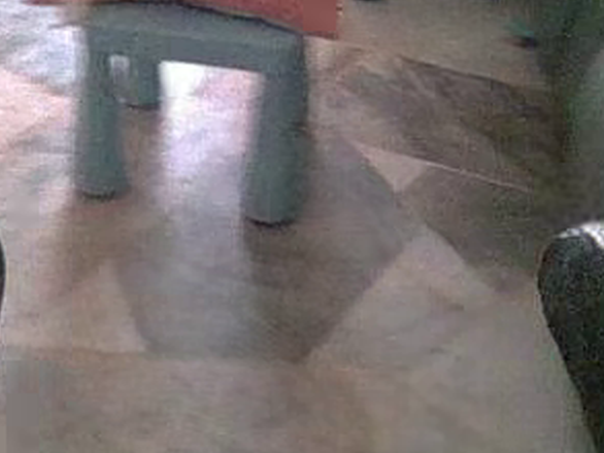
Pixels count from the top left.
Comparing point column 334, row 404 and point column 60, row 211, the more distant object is point column 60, row 211.
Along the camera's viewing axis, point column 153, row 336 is 1.110 m out.
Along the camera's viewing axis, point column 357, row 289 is 1.219 m out.
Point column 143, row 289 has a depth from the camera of 1.173 m.
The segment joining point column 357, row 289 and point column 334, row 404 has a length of 0.207 m.
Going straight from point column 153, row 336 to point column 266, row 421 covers 0.194 m.
